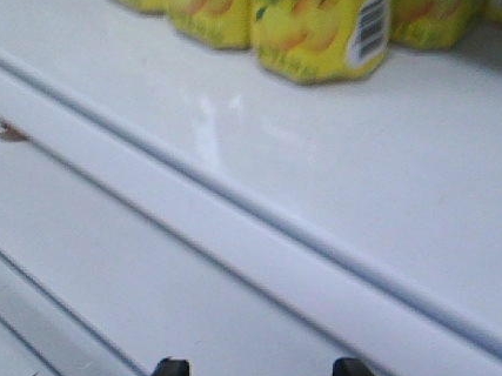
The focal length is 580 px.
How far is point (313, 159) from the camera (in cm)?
26.6
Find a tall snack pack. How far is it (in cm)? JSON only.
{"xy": [310, 37], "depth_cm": 27.1}
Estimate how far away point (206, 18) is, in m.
0.300
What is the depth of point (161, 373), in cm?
10.8
